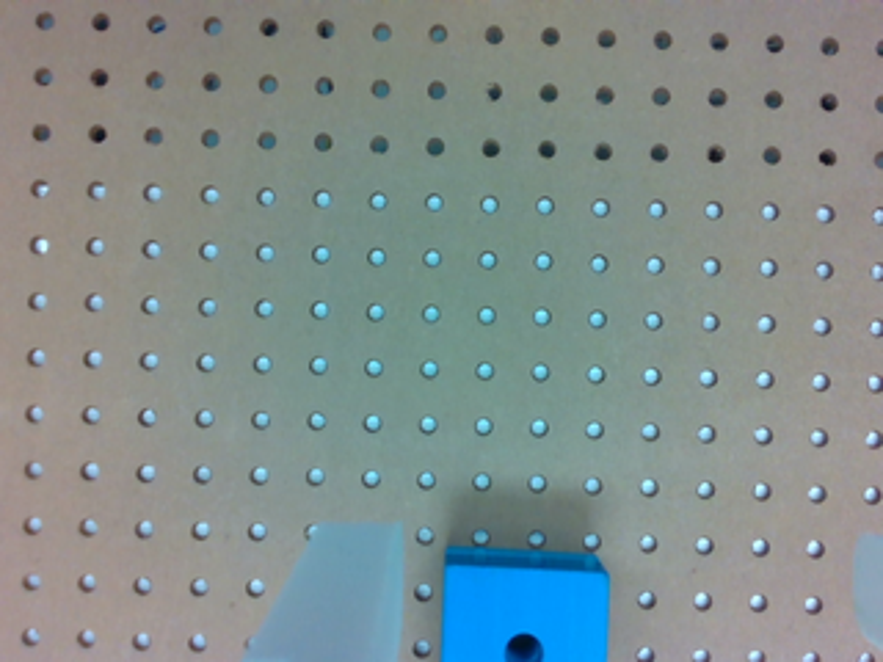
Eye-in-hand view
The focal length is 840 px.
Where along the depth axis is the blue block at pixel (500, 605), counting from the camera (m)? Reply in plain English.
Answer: 0.357 metres.
